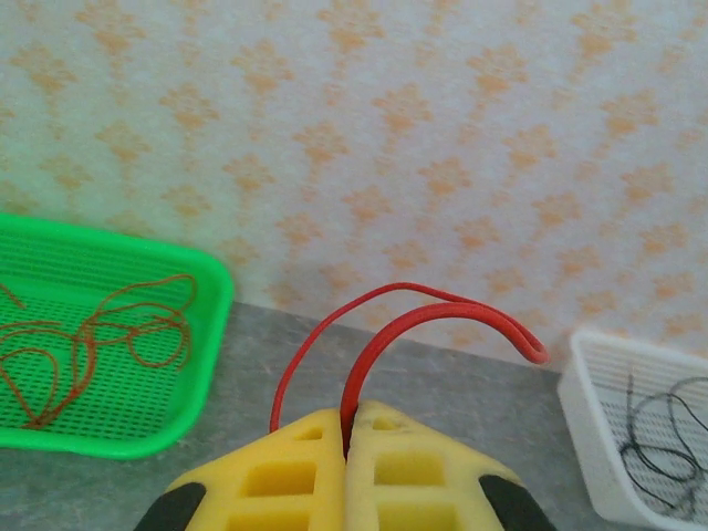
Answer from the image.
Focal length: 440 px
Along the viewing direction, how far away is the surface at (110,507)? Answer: about 431 mm
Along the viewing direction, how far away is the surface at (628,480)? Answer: about 485 mm
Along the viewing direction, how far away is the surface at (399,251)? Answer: about 568 mm
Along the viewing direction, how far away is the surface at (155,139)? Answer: about 479 mm
